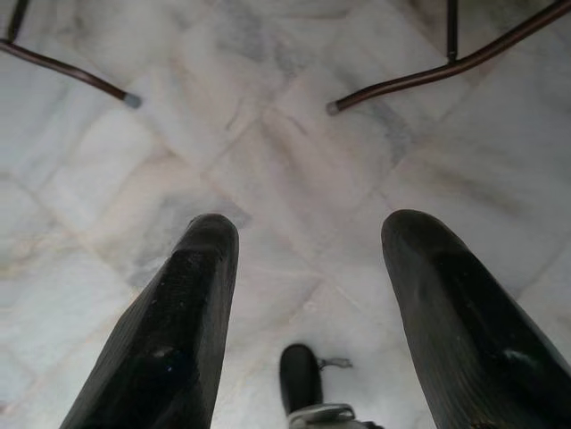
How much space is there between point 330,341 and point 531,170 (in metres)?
0.60

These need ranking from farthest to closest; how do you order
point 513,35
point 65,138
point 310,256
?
1. point 65,138
2. point 310,256
3. point 513,35

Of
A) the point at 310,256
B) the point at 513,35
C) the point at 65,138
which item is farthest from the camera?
the point at 65,138

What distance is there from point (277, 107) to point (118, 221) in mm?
400

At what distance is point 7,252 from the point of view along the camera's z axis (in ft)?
2.37

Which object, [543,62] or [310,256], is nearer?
[310,256]

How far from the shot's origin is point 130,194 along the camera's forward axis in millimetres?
735

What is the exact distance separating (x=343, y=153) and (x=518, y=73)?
49.0 cm

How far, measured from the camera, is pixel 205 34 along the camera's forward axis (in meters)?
0.84

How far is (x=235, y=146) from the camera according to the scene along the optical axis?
748 millimetres

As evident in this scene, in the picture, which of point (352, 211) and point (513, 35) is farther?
point (352, 211)

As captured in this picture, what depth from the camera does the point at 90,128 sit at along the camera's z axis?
793 mm

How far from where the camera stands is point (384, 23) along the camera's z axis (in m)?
0.84

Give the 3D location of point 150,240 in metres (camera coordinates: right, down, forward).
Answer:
(-0.271, 0.045, 0.708)

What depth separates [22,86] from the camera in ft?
2.73

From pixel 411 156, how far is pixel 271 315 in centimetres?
42.2

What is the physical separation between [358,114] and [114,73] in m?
0.56

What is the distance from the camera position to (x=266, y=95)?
0.79 m

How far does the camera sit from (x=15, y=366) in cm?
66.9

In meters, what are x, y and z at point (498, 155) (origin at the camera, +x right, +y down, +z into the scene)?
(0.466, -0.140, 0.813)

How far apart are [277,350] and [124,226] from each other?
0.38 m

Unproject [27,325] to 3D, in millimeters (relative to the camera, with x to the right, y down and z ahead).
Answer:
(-496, 203, 685)

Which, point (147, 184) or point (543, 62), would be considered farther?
point (543, 62)
